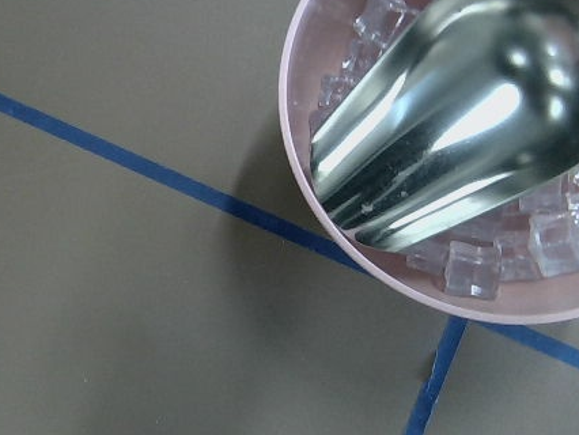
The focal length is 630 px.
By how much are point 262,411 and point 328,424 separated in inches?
1.45

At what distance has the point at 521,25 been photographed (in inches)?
11.71

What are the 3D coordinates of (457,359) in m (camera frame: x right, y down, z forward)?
(0.094, 0.080, 0.362)

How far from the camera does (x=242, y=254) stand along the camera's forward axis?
363mm

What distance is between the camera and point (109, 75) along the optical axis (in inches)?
14.70

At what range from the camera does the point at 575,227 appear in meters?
0.325

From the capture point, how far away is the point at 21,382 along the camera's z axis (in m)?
0.344

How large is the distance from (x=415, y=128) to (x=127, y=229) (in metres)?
0.171

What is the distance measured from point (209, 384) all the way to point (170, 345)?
1.21 inches

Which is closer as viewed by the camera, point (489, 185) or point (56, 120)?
point (489, 185)

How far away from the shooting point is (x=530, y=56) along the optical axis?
29.9 cm

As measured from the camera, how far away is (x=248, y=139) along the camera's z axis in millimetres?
373

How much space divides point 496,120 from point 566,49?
0.139ft

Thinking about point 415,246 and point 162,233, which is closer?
point 415,246

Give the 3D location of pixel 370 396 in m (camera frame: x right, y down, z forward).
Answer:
(0.045, 0.100, 0.355)

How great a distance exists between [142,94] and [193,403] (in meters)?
0.183

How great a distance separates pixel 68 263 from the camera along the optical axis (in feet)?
1.167

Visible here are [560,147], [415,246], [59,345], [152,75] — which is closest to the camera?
[560,147]

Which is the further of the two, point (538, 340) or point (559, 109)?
point (538, 340)

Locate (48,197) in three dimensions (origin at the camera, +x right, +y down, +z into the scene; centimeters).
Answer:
(-14.2, -1.2, 36.0)

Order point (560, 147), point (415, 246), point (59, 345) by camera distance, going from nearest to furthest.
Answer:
point (560, 147) < point (415, 246) < point (59, 345)

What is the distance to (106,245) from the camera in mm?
358

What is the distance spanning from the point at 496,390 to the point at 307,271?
0.124m
